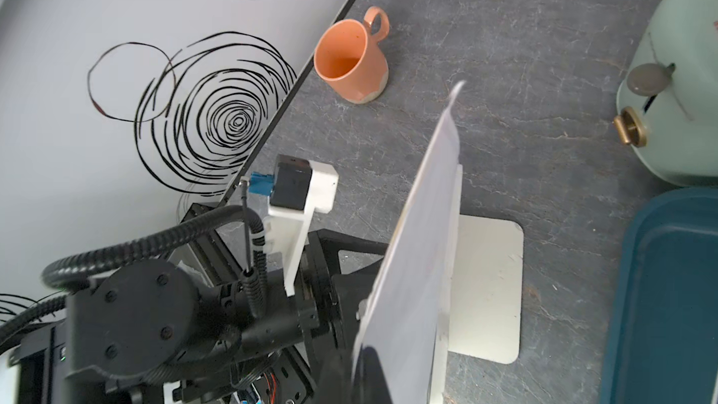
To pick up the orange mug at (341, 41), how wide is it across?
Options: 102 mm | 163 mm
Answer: 102 mm
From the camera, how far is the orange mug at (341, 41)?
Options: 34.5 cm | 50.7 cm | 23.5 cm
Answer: 50.7 cm
